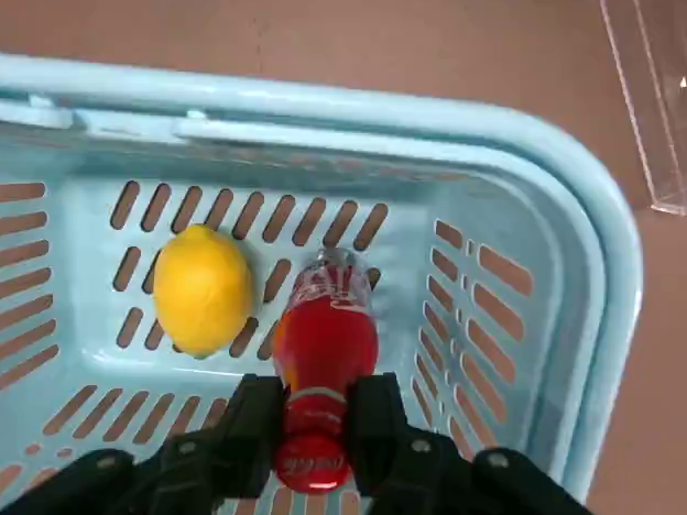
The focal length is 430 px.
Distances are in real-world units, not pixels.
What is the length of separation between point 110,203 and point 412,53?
23.1 centimetres

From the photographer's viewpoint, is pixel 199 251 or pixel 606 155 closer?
pixel 199 251

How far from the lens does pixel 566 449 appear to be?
145mm

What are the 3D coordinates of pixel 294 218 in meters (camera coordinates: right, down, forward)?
(-0.035, -0.028, 0.303)

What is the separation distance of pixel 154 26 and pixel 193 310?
0.18 meters

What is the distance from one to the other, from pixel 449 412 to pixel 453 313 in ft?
0.18

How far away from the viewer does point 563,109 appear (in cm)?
28.4

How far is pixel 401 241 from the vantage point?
0.30 metres

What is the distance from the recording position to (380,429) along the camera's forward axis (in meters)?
0.11

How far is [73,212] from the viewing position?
0.30 meters

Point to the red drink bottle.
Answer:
(327, 347)

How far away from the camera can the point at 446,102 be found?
11.7 cm

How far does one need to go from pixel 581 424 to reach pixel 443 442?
0.226 feet

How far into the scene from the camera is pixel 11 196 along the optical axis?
0.26 m

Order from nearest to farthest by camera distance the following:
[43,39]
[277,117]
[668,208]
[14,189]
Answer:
[277,117], [14,189], [43,39], [668,208]

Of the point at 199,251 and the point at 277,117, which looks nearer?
the point at 277,117

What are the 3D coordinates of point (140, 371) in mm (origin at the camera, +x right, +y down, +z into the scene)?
(-158, 88, 329)

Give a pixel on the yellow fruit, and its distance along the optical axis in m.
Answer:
(202, 289), 0.255 m

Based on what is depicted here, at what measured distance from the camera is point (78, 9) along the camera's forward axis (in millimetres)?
272

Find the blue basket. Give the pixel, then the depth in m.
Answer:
(595,229), 0.126 m
